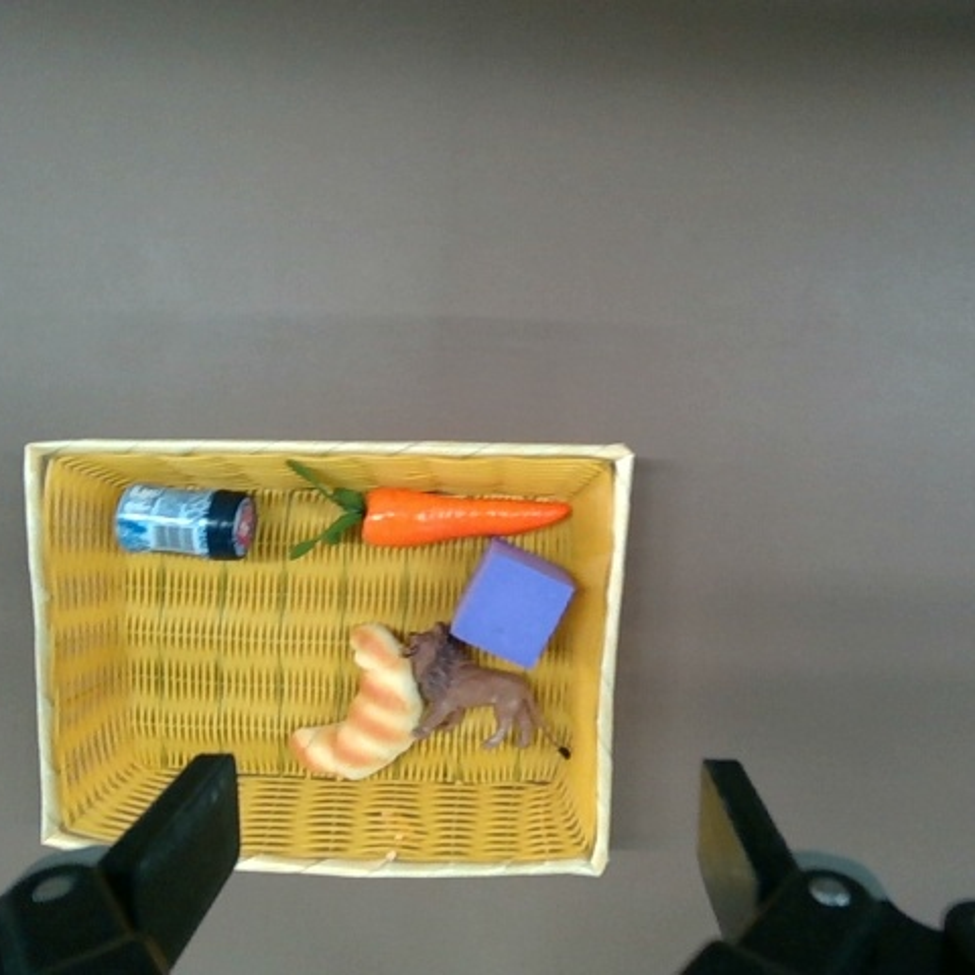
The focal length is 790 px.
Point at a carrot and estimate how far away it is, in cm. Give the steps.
Position in the image: (395, 516)
Endpoints: (343, 508), (568, 503)
Size in pixels = √((568 - 343)² + (508 - 503)²) = 225 px
True size ≈ 15.7 cm
Depth = focal length × true size / size in pixels = 790 × 15.7 / 225 = 55.1 cm
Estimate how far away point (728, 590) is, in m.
0.57
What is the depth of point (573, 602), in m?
0.56
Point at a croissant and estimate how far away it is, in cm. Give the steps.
Position in the image: (350, 750)
Endpoints: (331, 774), (401, 654)
Size in pixels = √((401 - 331)² + (774 - 654)²) = 139 px
True size ≈ 10.0 cm
Depth = focal length × true size / size in pixels = 790 × 10.0 / 139 = 56.8 cm
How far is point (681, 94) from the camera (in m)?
0.54
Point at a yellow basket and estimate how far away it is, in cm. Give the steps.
Position in the image: (173, 659)
Endpoints: (37, 655), (614, 660)
Size in pixels = √((614 - 37)² + (660 - 655)²) = 577 px
True size ≈ 38.3 cm
Depth = focal length × true size / size in pixels = 790 × 38.3 / 577 = 52.4 cm
